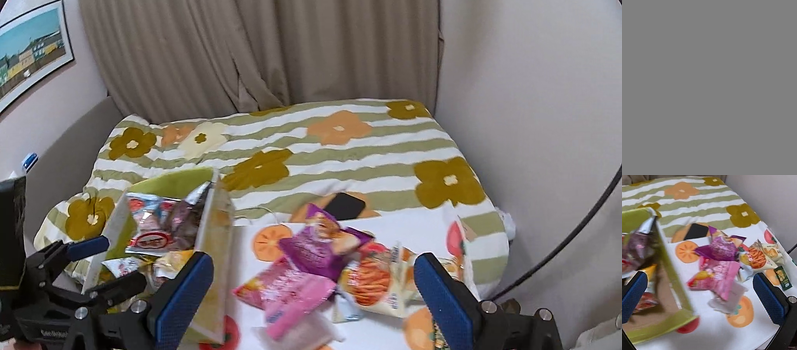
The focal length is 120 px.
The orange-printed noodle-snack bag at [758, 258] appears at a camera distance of 0.341 metres.
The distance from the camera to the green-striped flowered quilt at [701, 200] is 0.863 metres.
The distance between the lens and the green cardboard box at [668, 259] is 0.243 metres.
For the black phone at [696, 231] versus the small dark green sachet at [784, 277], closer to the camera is the small dark green sachet.
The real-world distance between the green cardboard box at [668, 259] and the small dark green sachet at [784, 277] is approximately 0.396 metres.
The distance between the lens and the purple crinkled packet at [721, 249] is 0.347 metres.
